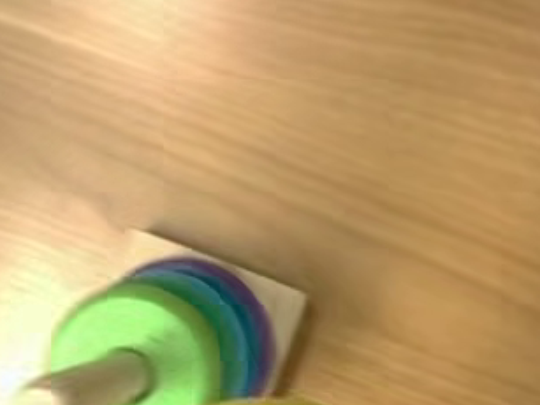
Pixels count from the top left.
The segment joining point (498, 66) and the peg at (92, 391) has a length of 24.6 cm.
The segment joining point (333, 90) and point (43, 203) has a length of 14.7 cm.
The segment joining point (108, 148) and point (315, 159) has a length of 9.8 cm.
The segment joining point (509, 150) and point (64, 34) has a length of 21.6 cm.
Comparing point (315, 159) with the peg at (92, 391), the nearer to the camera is the peg at (92, 391).
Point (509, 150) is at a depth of 31.8 cm.
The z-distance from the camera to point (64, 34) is 33.4 cm.
